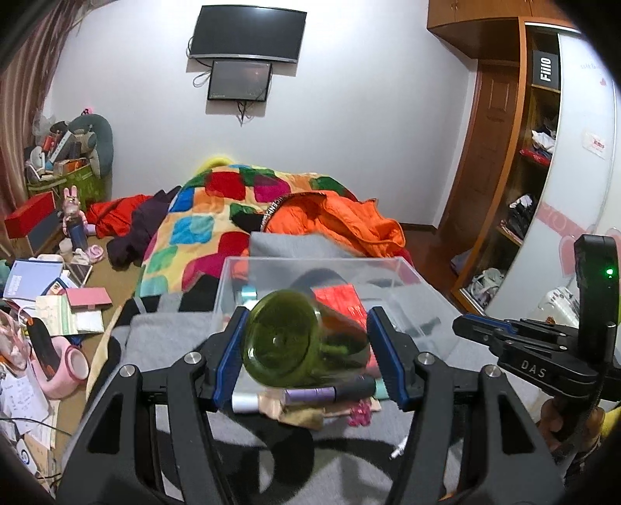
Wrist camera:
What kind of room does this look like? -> It looks like a cluttered bedroom with a bed, a desk and a wardrobe.
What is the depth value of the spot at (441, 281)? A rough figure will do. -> Approx. 1606 mm.
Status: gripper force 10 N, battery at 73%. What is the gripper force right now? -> The gripper force is 10 N.
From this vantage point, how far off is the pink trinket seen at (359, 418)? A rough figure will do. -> Approx. 181 mm.
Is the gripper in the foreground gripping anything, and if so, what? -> A green bottle or jar
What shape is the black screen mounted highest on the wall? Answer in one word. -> Rectangular
